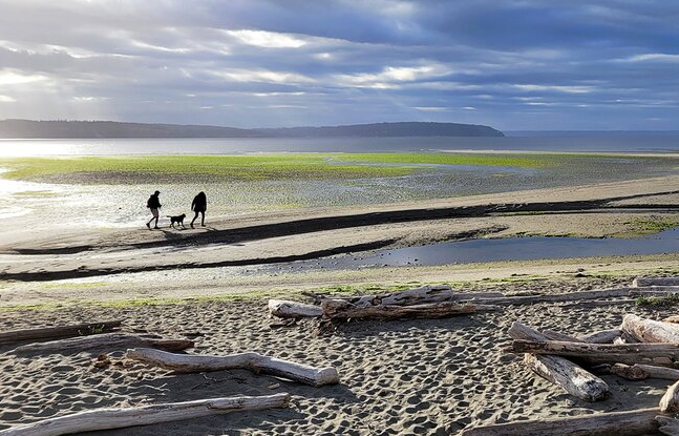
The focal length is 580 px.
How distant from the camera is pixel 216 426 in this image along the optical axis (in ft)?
25.1

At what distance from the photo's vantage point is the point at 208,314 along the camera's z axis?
13.2m

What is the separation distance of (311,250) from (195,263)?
4.64 metres

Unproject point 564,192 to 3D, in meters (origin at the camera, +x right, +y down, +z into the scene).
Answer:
(15.52, -1.74, 39.61)

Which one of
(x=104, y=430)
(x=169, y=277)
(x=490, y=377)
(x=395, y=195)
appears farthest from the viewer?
(x=395, y=195)

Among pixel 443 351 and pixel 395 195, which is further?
pixel 395 195

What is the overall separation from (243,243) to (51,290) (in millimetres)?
8959

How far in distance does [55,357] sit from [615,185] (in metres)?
43.1

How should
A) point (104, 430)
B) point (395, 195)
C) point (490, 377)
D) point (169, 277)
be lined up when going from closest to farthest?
point (104, 430), point (490, 377), point (169, 277), point (395, 195)

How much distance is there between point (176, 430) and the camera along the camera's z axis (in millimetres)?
7508

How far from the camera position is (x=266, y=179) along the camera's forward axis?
52650mm

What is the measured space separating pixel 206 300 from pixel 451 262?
35.8 feet

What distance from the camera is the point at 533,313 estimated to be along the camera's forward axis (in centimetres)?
1196

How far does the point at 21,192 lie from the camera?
42402 millimetres

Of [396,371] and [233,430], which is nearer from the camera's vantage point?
[233,430]

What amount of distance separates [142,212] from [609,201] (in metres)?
27.8

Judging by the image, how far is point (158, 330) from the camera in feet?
38.7

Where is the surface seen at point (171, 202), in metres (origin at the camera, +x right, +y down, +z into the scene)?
(-11.01, -1.04, 38.01)

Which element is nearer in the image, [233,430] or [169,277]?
[233,430]

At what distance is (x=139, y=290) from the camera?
1742 centimetres

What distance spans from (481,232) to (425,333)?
17.1 m

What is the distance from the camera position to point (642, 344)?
8450mm

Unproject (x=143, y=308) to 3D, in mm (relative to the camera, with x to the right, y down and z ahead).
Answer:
(-4729, 2174, 14029)
